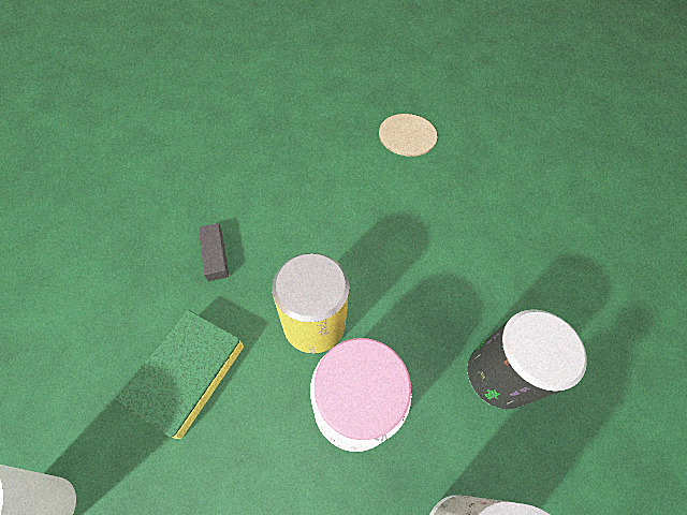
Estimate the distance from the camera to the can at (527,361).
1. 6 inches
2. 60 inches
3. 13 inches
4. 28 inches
3
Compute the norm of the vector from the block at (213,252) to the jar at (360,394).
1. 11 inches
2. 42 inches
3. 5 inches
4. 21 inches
1
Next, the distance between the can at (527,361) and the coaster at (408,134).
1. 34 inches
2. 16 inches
2
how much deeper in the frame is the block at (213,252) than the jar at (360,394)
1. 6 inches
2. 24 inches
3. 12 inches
1
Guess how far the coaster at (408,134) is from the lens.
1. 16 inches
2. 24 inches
2
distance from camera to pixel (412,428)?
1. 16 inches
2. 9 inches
1
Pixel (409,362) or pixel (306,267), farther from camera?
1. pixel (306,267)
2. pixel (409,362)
2
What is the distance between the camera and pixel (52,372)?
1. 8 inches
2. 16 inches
2
